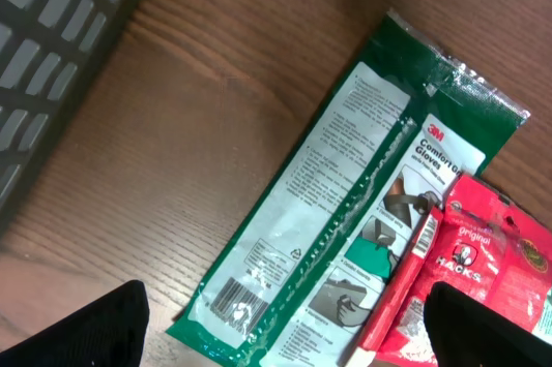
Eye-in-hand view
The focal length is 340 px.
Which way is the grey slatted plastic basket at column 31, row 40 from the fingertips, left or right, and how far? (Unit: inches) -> I'd say 4.7 in to the left.
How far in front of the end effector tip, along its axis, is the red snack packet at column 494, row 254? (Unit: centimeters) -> The red snack packet at column 494, row 254 is 12.8 cm ahead.
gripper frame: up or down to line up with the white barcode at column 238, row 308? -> In the gripper's frame, the vertical direction toward the white barcode at column 238, row 308 is down.
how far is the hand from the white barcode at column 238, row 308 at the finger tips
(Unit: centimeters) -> It's 17.9 cm.
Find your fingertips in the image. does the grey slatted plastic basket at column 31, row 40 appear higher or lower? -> The grey slatted plastic basket at column 31, row 40 is higher in the image.
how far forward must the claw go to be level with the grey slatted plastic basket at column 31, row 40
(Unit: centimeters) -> 10.2 cm more.
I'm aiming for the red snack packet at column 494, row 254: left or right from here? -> Should be right.
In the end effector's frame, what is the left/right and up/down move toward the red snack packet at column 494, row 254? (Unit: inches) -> You'd move 6.2 in to the right and 3.4 in down.
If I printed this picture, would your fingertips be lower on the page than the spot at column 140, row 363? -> No.
